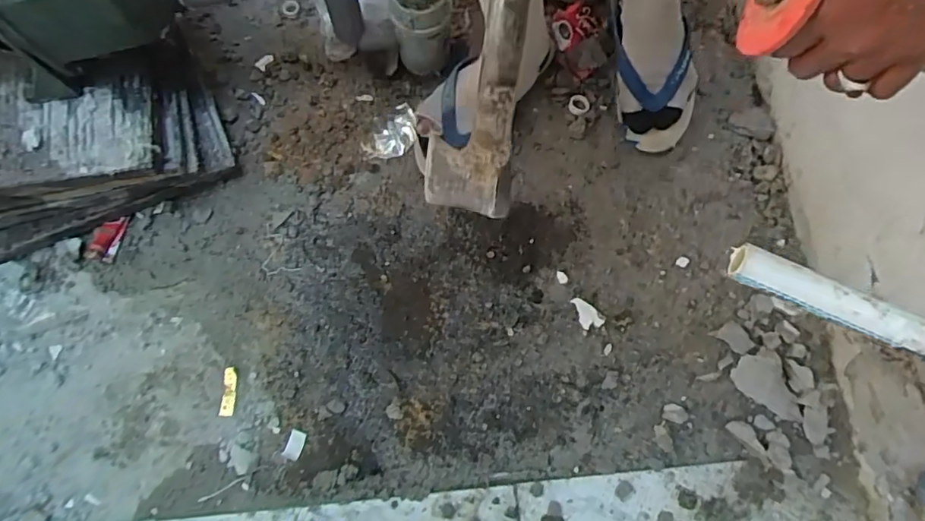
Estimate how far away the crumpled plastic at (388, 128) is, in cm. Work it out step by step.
Endpoints: (395, 106), (395, 158)
Physical span ≈ 6.8 cm
Span in pixels = 158 − 106 = 52 px
Focal length ≈ 570 px
Depth = focal length × physical span ÷ span in pixels = 570 × 6.8 ÷ 52 = 74.5 cm
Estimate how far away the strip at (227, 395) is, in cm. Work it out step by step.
Endpoints: (232, 366), (225, 416)
Physical span ≈ 6.0 cm
Span in pixels = √((232 − 225)² + (416 − 366)²) = 50 px
Depth = focal length × physical span ÷ span in pixels = 570 × 6.0 ÷ 50 = 68.4 cm
